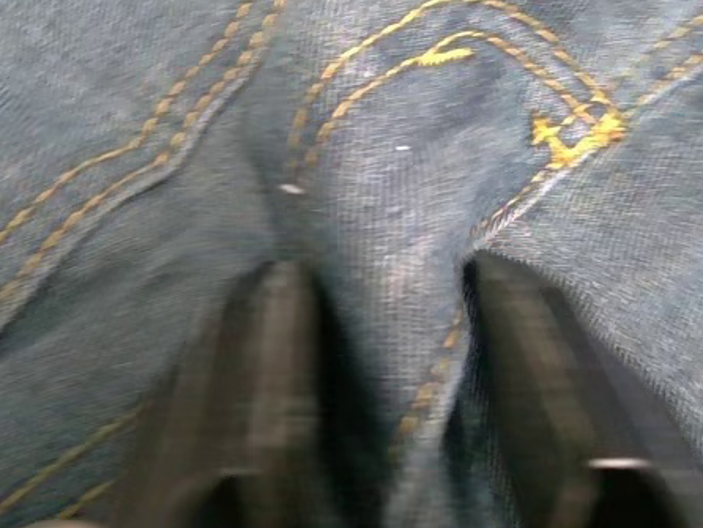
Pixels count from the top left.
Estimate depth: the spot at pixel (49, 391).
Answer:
approx. 3.5 in
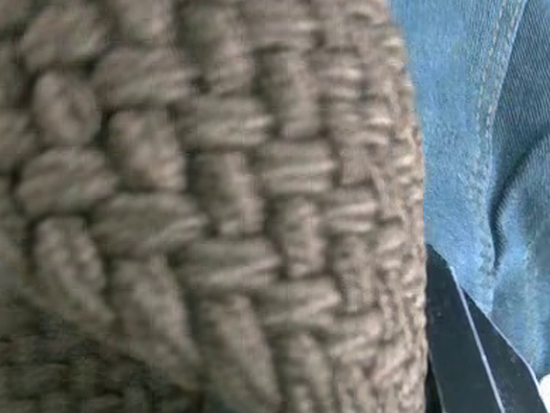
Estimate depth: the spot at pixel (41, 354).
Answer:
approx. 2.9 in
